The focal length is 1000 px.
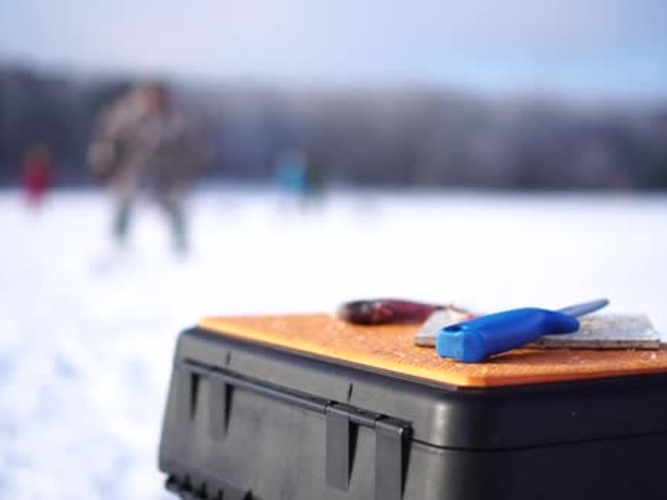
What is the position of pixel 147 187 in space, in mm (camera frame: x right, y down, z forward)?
(-1555, -518, 8357)

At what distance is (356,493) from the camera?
1.57 m

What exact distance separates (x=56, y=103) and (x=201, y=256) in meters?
36.1

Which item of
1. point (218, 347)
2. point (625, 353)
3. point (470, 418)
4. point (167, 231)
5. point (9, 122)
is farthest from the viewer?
point (9, 122)

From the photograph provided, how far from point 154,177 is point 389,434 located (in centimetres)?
721

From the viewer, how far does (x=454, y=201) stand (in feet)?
87.4

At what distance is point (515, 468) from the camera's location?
1.41m

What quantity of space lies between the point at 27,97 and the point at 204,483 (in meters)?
42.8

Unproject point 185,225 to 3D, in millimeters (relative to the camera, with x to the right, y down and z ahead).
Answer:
(-1312, -213, 8854)

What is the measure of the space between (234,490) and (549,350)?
647 millimetres

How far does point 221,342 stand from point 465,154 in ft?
164

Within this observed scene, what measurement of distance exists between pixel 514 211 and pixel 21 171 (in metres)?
22.6

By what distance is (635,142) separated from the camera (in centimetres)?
4741

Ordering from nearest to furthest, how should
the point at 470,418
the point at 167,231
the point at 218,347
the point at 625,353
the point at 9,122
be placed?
the point at 470,418
the point at 625,353
the point at 218,347
the point at 167,231
the point at 9,122

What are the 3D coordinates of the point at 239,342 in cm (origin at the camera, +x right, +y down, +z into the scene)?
(-19, 19, 200)

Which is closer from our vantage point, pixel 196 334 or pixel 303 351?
pixel 303 351

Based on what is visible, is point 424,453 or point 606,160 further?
point 606,160

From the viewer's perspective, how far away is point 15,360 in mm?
3947

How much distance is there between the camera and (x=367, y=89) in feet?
167

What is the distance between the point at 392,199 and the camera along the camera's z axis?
27.7m

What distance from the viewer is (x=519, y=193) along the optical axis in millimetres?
35914

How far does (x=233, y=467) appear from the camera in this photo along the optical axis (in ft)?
6.28

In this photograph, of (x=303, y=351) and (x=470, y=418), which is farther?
(x=303, y=351)
